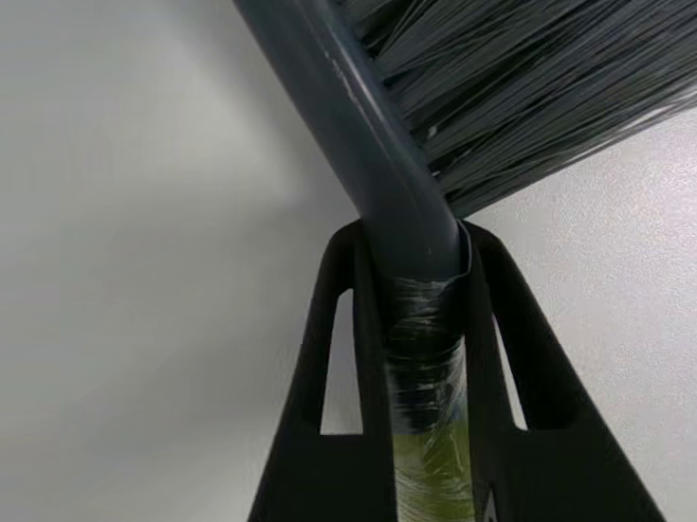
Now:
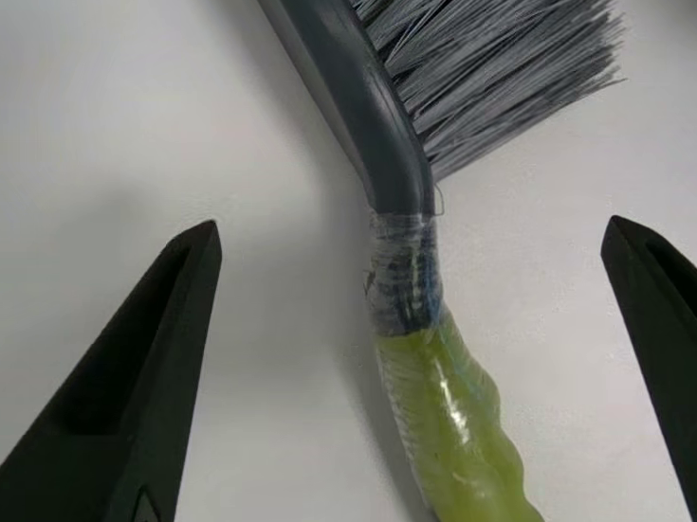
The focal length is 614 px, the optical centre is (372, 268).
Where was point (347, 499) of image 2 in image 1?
out of view
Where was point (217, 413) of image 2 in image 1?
out of view
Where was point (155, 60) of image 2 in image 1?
out of view
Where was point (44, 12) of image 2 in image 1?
out of view
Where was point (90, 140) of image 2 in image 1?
out of view
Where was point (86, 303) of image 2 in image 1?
out of view
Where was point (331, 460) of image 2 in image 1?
out of view
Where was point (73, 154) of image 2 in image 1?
out of view
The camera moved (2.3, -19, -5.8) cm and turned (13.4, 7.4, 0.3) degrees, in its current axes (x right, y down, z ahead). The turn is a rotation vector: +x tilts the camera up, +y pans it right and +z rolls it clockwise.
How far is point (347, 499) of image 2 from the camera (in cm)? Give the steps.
In image 1: out of view, so can't triangulate
Estimated depth ≈ 19.0 cm
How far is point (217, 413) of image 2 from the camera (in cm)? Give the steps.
In image 1: out of view, so can't triangulate
Estimated depth ≈ 18.6 cm
